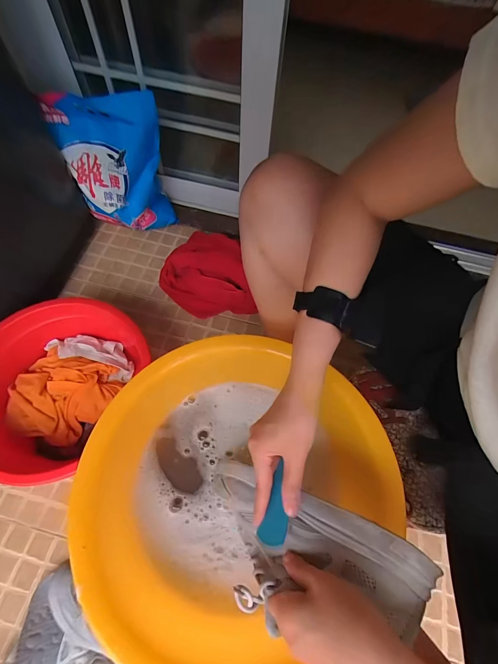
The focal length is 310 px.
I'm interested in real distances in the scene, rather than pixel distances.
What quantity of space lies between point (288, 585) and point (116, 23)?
3.572ft

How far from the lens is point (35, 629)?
1.853 feet

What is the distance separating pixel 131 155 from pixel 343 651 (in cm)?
94.6

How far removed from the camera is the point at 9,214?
93.5 cm

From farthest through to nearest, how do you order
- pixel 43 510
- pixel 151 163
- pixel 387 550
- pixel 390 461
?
pixel 151 163, pixel 43 510, pixel 390 461, pixel 387 550

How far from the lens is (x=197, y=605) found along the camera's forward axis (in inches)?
15.11

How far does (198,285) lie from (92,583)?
677mm

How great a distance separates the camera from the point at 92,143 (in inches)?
30.59

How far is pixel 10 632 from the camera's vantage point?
586 millimetres

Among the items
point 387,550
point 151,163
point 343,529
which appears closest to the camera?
point 387,550

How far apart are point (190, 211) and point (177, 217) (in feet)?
0.186

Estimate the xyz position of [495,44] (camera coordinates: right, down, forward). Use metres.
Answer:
(0.153, -0.179, 0.195)

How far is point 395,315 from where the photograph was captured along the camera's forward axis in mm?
405

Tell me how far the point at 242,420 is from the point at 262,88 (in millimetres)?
663

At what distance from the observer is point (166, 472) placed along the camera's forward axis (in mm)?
463

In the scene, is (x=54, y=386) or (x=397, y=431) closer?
(x=397, y=431)

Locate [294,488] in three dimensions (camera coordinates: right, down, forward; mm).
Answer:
(48, 166, 333)

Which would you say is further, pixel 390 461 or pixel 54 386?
pixel 54 386

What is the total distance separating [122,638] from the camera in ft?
1.024

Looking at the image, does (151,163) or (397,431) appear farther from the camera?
(151,163)

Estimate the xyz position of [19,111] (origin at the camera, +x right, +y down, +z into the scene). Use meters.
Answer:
(-0.507, -0.487, 0.693)

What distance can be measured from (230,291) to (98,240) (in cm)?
48.0

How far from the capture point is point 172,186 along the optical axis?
1009mm
